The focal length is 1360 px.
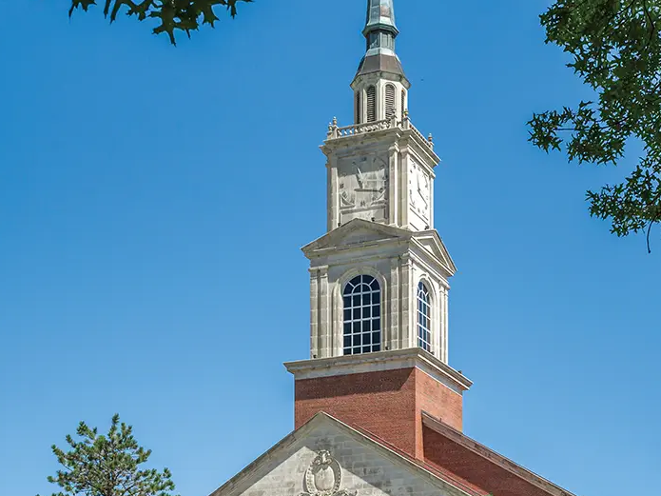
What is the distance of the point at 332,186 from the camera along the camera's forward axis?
6131cm

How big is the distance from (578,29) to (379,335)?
155 ft

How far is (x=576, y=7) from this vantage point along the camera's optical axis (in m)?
10.6

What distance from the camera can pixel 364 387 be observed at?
57.0m

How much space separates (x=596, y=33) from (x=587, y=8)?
0.65 metres

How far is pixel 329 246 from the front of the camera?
59539mm

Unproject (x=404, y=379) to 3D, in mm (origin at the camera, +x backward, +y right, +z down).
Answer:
(-56641, 3116, 5509)

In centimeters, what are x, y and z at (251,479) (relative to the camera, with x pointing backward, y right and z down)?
(-5465, -320, 937)

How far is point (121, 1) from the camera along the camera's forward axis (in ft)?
20.6

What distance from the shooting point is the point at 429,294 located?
198ft

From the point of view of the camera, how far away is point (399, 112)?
2402 inches

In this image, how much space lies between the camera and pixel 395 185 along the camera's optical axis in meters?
60.1

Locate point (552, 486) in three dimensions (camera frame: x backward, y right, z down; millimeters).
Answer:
(-53112, 8766, 9438)

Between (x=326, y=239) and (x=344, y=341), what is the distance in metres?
4.55

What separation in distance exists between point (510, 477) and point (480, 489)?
144 cm

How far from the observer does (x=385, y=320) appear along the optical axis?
57.9m

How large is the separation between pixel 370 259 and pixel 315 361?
16.5 ft

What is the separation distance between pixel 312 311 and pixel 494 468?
1058cm
